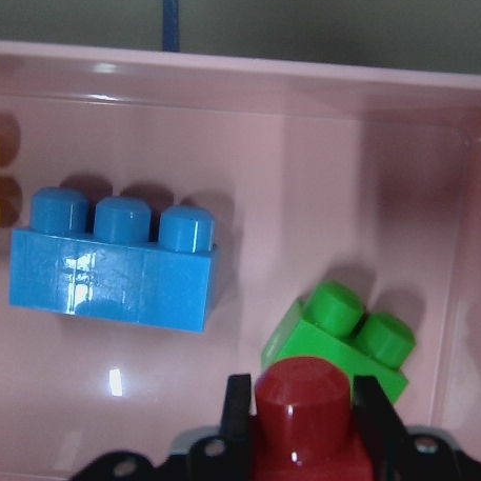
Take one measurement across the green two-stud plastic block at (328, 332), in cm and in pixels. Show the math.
True size ≈ 6.5 cm
Opposite edges: (282, 321), (410, 353)
Size in pixels = √((410 - 282)² + (353 - 321)²) = 132 px
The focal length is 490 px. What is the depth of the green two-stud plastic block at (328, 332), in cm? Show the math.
Distance = focal length × true size / size in pixels = 490 × 6.5 / 132 = 24.1 cm
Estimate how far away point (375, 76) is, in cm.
14.3
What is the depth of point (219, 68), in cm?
14.5
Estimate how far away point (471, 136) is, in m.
0.25
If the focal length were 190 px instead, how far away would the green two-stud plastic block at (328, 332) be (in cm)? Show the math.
Distance = focal length × true size / size in pixels = 190 × 6.5 / 132 = 9.4 cm
